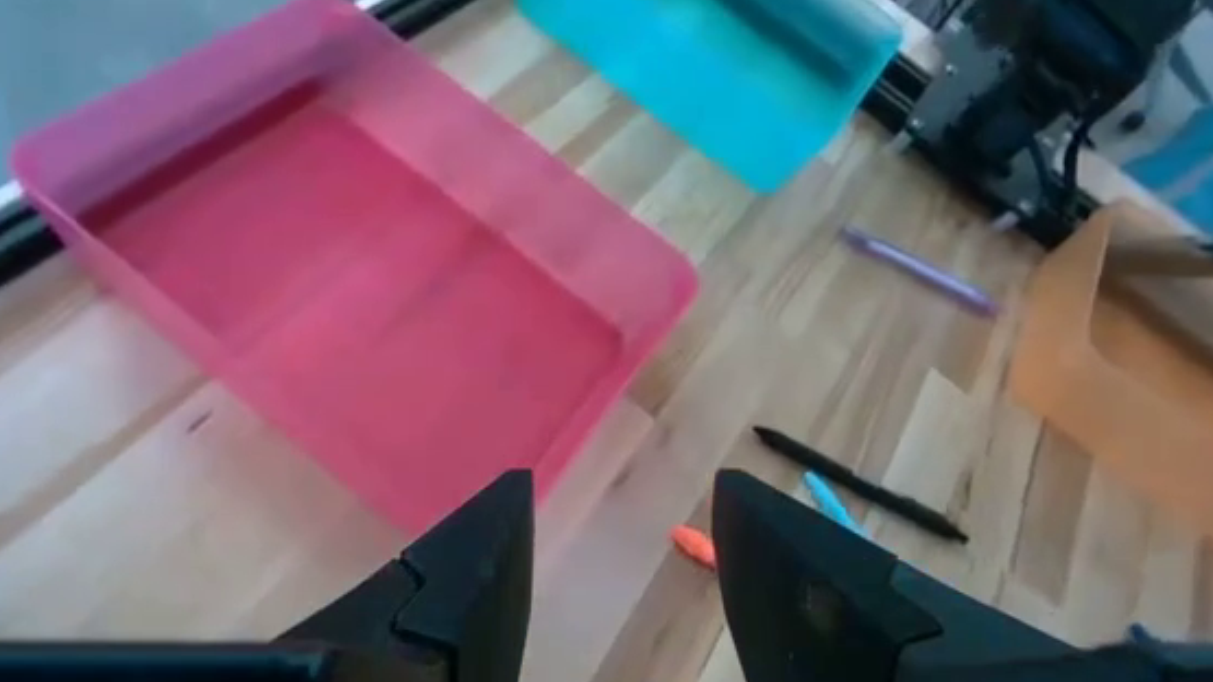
If a hand at the photo's centre retreats from the pink rectangular plastic bin at [387, 267], does it go right or left? -> Right
If the wrist turned the camera away from the pink rectangular plastic bin at [387, 267], would it be turning left or right? -> Right
